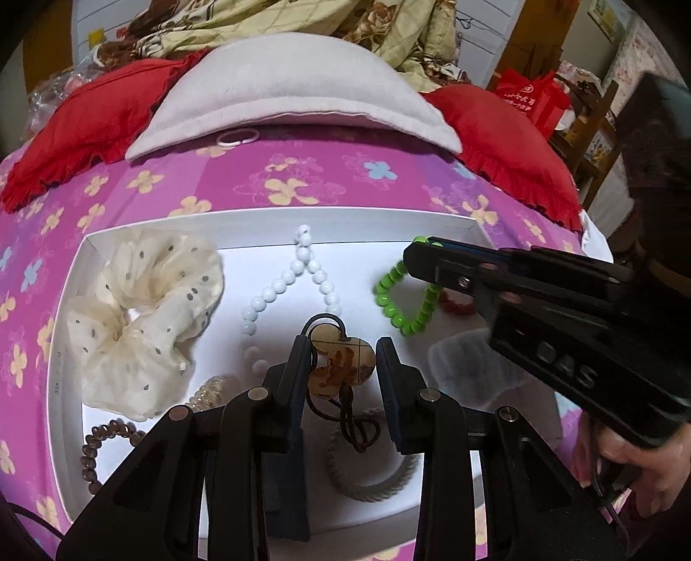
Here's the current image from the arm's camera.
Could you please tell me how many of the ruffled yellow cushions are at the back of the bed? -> The ruffled cushions are red, not yellow; there are two.
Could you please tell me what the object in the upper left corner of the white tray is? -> A cream scrunchie with dark dots
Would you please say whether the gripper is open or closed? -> Partly open, with its jaws around a pendant
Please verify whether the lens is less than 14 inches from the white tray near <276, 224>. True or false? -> true
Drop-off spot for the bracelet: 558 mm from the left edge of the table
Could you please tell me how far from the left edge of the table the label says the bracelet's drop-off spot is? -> The label says the drop-off spot is 558 mm from the left edge of the table.
